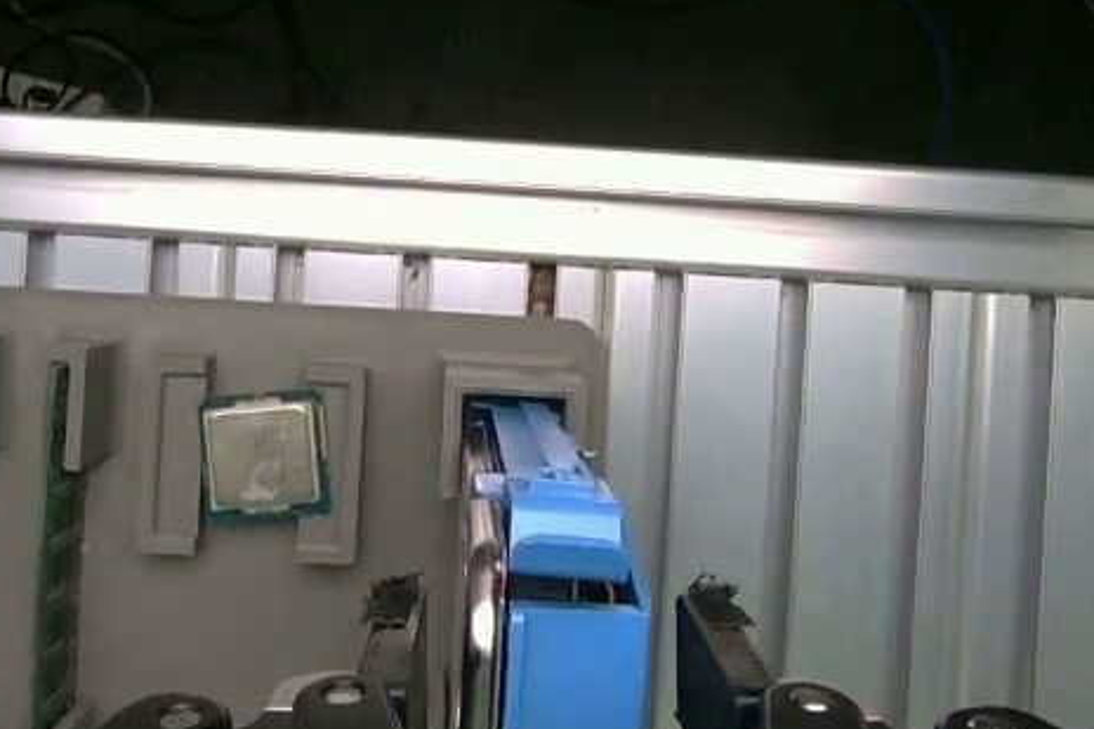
Not the length, the width: how wide is the square CPU? Measure in centimetres.
The square CPU: about 3.6 cm.
Of the disk and the square CPU, which one is farther from the camera?
The square CPU, I'd say.
The ribbed aluminium table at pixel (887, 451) is how far from the camera? Measure in centimetres.
Estimated at 29.2 cm.
